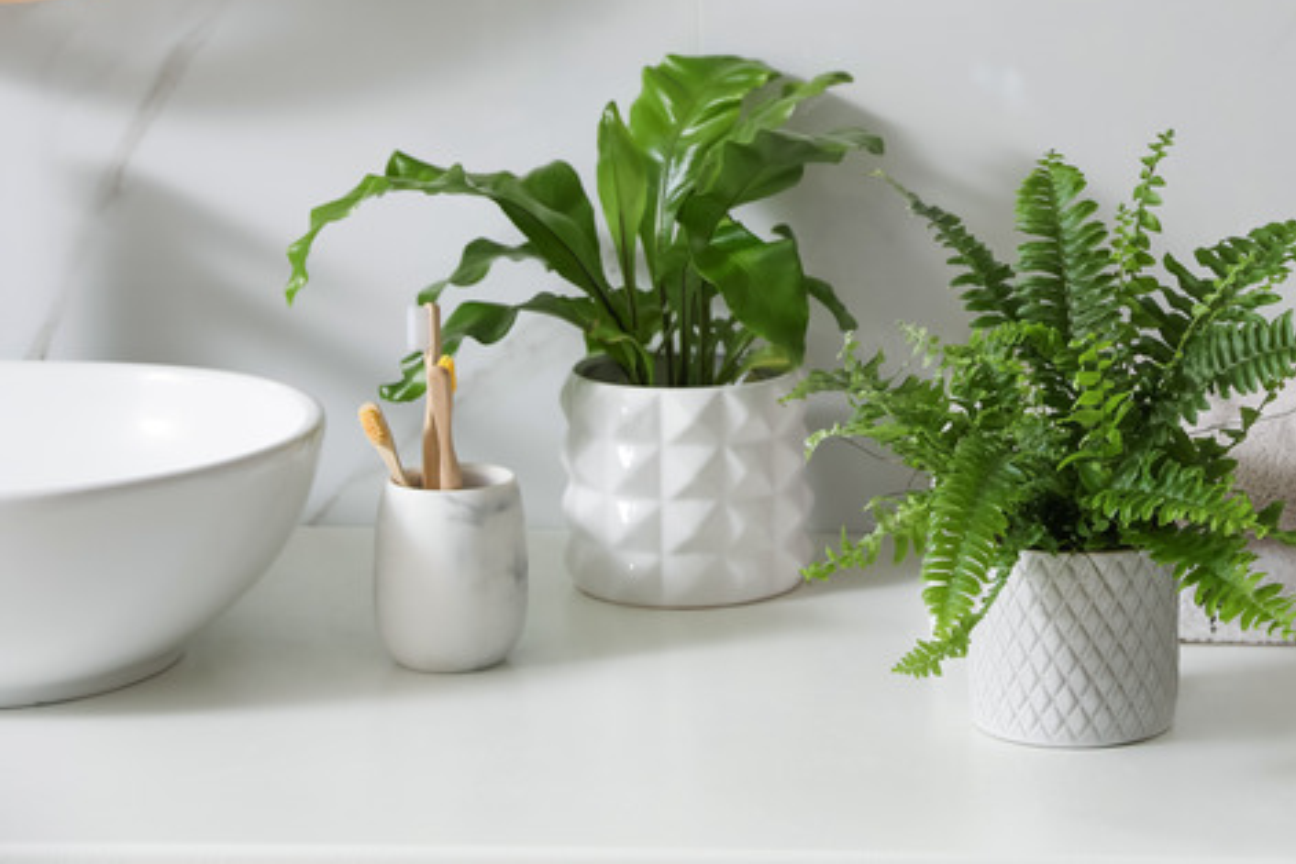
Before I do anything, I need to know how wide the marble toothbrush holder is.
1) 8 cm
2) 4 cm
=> 1) 8 cm
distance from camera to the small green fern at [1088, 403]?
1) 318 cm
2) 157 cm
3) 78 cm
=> 2) 157 cm
